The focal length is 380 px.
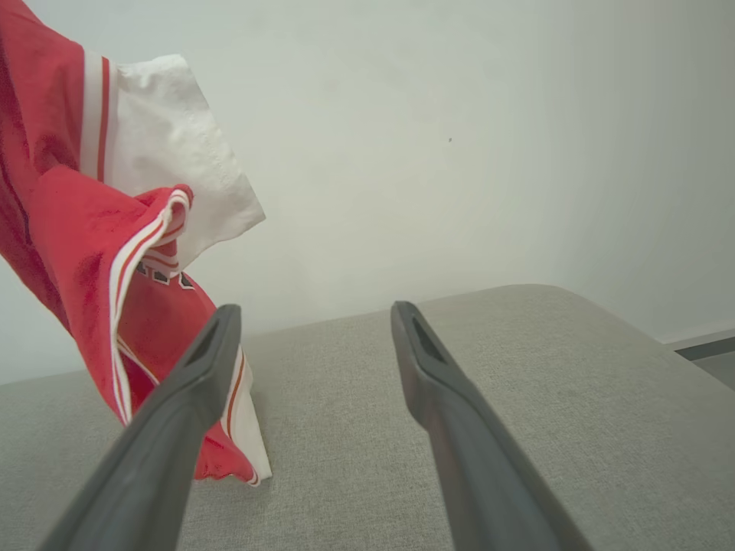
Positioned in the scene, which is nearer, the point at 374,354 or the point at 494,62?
the point at 374,354

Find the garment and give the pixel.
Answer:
(84, 253)

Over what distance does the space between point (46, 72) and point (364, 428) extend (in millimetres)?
324

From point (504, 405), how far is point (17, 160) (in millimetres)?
381

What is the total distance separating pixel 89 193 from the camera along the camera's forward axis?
185mm

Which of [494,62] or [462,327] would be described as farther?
[494,62]

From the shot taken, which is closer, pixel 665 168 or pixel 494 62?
pixel 494 62

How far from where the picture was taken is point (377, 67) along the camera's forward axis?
576 mm

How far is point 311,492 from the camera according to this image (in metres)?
0.263

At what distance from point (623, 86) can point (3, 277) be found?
42.69 inches

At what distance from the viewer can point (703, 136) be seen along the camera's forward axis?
67.0 cm

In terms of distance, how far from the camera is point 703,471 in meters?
0.253

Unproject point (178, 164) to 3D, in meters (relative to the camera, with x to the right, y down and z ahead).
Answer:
(-0.128, -0.076, 0.249)

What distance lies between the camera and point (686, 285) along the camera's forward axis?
76.2 cm

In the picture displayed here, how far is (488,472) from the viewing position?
6.2 cm

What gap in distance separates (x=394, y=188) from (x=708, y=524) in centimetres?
53.5

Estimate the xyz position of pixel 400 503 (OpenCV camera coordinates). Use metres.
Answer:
(0.023, 0.158, 0.251)

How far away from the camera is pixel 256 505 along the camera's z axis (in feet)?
0.842
